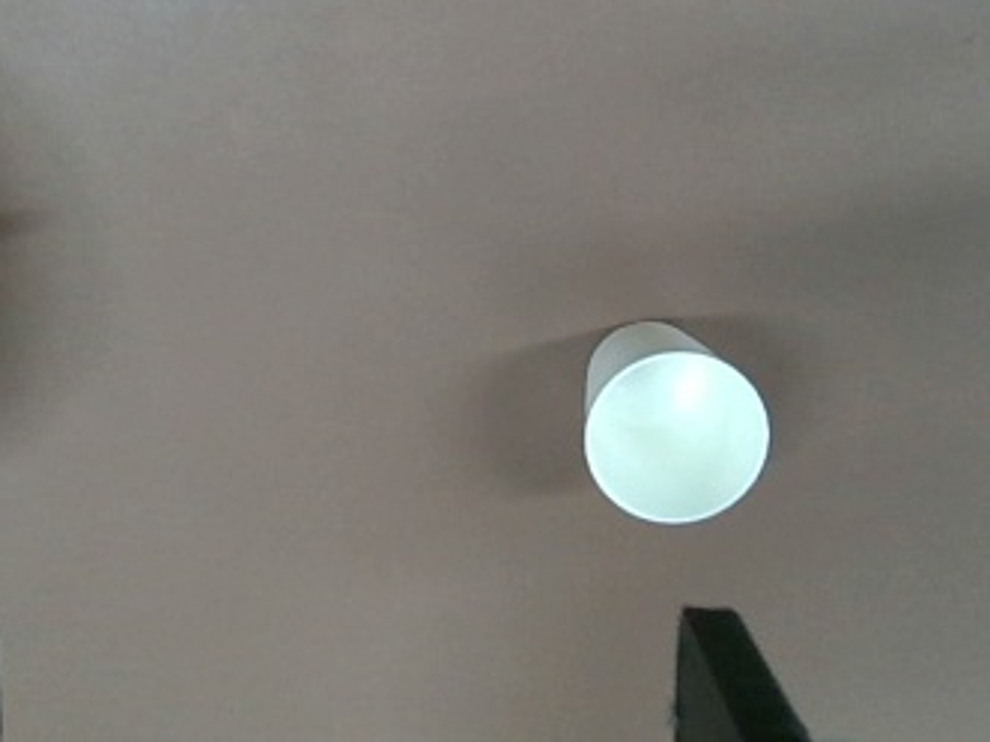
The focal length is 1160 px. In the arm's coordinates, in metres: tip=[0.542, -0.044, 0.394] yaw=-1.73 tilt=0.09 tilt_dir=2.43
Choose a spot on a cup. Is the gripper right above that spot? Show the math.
Cup: pixel (675, 421)
Going straight down, the gripper lands at: (428, 225)
Gap right in the picture ≈ 0.106 m
Gap up in the picture ≈ -0.074 m
Picture right, in the arm's axes = (cos(yaw), sin(yaw)) = (cos(-1.73), sin(-1.73)) = (-0.159, -0.987)
Picture up, in the arm's axes = (-sin(yaw), cos(yaw)) = (0.987, -0.159)
Move = gap right · picture right + gap up · picture up = 0.106 · (-0.159, -0.987) + (-0.074) · (0.987, -0.159) = (-0.090, -0.093) m
New position = tip + move = (0.542, -0.044) + (-0.090, -0.093) = (0.452, -0.137) m
Distance to move = √((-0.090)² + (-0.093)²) = 0.129 m
Lined up (within 0.02 m)? 0.129 ≥ 0.02, so no
